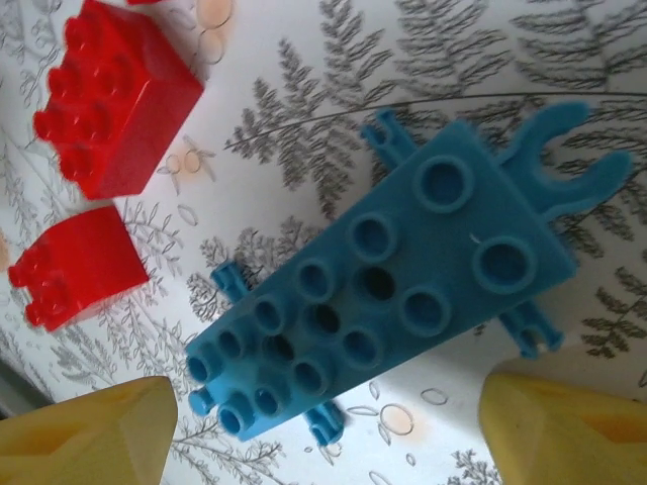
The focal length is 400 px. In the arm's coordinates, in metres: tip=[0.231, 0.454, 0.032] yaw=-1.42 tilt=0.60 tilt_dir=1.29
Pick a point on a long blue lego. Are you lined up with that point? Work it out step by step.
Long blue lego: pixel (448, 248)
Spot straight below the gripper: (331, 392)
Gap right in the image ≈ 0.026 m
Gap up in the image ≈ 0.039 m
Image right, in the arm's axes = (cos(yaw), sin(yaw)) = (cos(-1.42), sin(-1.42)) = (0.150, -0.989)
Image up, in the arm's axes = (-sin(yaw), cos(yaw)) = (0.989, 0.150)
Move = gap right · image right + gap up · image up = 0.026 · (0.150, -0.989) + 0.039 · (0.989, 0.150) = (0.042, -0.020) m
Target = tip + move = (0.231, 0.454) + (0.042, -0.020) = (0.273, 0.434) m
Length of the move = √(0.042² + (-0.020)²) = 0.047 m
Lined up (within 0.02 m)? 0.047 ≥ 0.02, so no
